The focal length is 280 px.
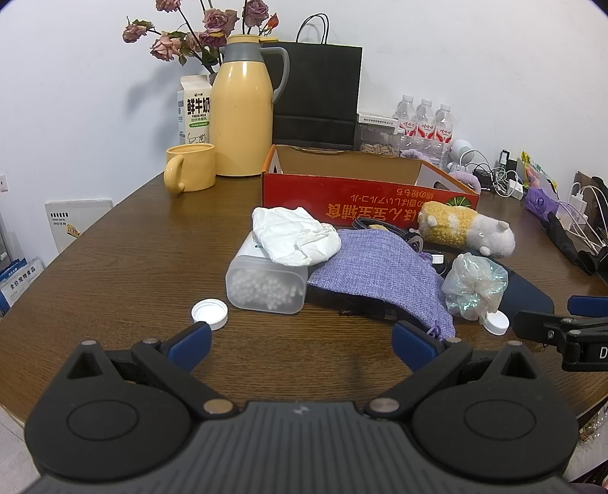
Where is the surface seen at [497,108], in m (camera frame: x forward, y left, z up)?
(0.680, -0.646, 0.478)

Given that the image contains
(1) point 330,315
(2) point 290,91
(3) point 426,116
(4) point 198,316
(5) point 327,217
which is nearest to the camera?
(4) point 198,316

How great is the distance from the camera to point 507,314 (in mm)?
226

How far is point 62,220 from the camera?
86.3 centimetres

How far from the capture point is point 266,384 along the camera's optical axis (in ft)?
0.569

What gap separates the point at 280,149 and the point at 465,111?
24.69 inches

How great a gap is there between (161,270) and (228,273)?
10.6 centimetres

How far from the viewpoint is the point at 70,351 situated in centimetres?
16.4

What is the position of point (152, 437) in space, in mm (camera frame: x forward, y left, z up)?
(43, 31, -38)

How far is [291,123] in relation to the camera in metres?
0.648

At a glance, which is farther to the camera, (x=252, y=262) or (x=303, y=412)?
(x=252, y=262)

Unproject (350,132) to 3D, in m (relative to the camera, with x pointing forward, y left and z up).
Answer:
(0.649, -0.119, 0.300)

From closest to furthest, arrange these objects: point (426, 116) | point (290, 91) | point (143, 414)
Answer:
point (143, 414)
point (290, 91)
point (426, 116)

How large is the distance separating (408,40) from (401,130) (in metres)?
0.308

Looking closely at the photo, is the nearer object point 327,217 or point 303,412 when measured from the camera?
point 303,412

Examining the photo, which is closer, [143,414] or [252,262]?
[143,414]

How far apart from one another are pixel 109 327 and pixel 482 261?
334mm

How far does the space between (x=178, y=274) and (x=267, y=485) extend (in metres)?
0.263

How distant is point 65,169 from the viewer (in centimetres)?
76.8

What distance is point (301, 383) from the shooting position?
0.577 ft

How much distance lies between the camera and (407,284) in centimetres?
22.4

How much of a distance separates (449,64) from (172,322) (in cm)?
93.2

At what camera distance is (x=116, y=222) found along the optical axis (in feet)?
1.193
